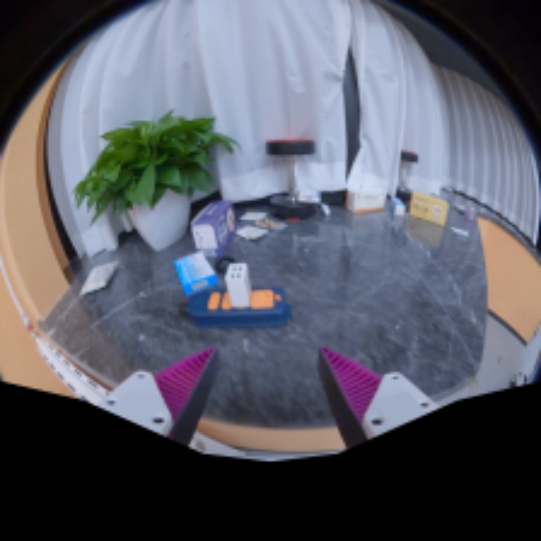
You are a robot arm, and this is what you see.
The z-distance from the camera to the point at 414,346 is 26.4 cm.
Measured from the camera, the farther of the point at 332,170 and the point at 228,426 is the point at 332,170.
Of the point at 414,320 and the point at 414,365, the lower depth value goes to the point at 414,365.
The estimated depth of the point at 266,312 from the camera is 31.9 cm.
